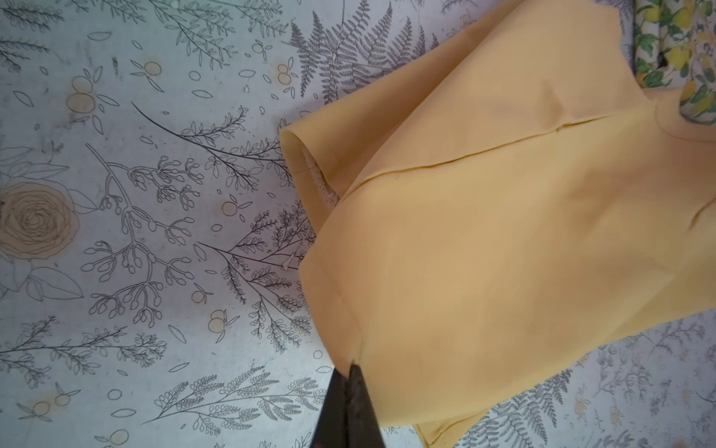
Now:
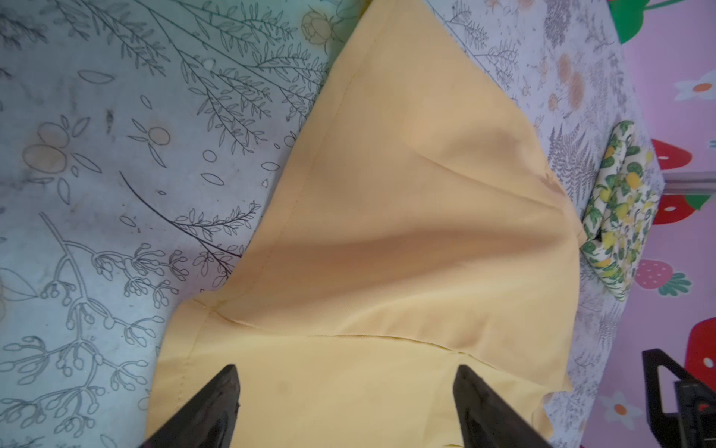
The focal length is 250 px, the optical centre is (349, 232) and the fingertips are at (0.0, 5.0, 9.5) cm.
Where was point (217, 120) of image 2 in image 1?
[193, 45]
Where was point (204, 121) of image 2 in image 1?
[183, 48]
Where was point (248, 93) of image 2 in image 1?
[211, 18]
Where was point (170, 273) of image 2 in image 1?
[189, 179]
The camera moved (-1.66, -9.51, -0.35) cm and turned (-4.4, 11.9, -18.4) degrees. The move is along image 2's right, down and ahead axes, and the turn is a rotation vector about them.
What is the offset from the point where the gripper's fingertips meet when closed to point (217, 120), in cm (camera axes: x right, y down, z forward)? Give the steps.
Match in image 1: (193, 45)
Lens distortion: small
With the camera's turn undone = (193, 45) rotated by (4.4, -11.9, 18.4) degrees = (186, -78)
Parallax in y = -78 - 120 = -198 px
Pixels from centre = -78 - 232 = -310 px
Depth = (focal length * move down - pixels from centre * move ahead) / parallax = (250 * (-9.51) - (-310) * (-0.35)) / (-198) = (-2377.5 - 108.5) / (-198) = -2486 / (-198) = 12.6 cm
Right of the camera ~ -6.6 cm
Down from the camera ~ -5.3 cm
From the fingertips = (right, down, depth) - fingertips = (-6.6, -5.3, 12.6) - (0.0, 5.0, 9.5) = (-6.6, -10.3, 3.1) cm
Between the fingers? no
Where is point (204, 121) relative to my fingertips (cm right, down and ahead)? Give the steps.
Match in image 1: (183, 48)
Lens distortion: small
With the camera's turn undone = (183, 48) rotated by (4.4, -11.9, 18.4) degrees = (171, -82)
Parallax in y = -82 - 121 = -203 px
Pixels from centre = -82 - 232 = -314 px
Depth = (focal length * move down - pixels from centre * move ahead) / parallax = (250 * (-9.51) - (-314) * (-0.35)) / (-203) = (-2377.5 - 109.9) / (-203) = -2487.4 / (-203) = 12.3 cm
Right of the camera ~ -7.1 cm
Down from the camera ~ -5.1 cm
From the fingertips = (right, down, depth) - fingertips = (-7.1, -5.1, 12.3) - (0.0, 5.0, 9.5) = (-7.1, -10.1, 2.8) cm
Between the fingers? no
